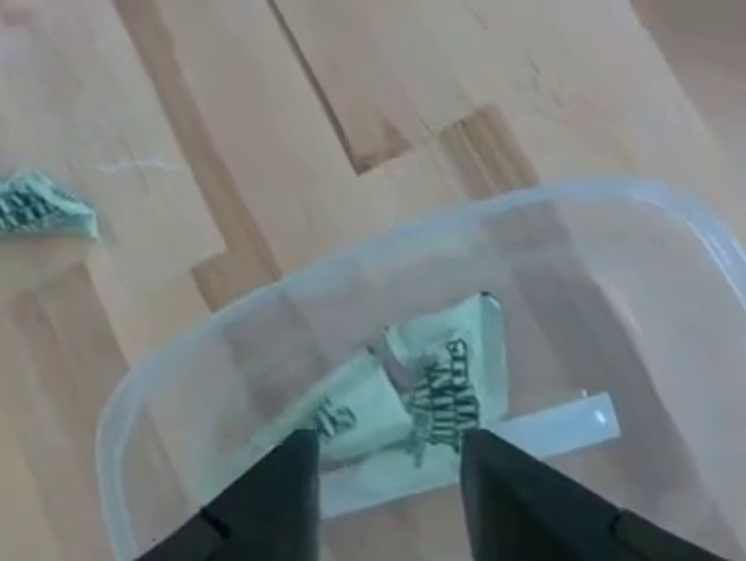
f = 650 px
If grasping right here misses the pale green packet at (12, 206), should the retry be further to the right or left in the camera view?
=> Left.
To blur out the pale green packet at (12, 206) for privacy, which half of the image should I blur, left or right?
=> Left.
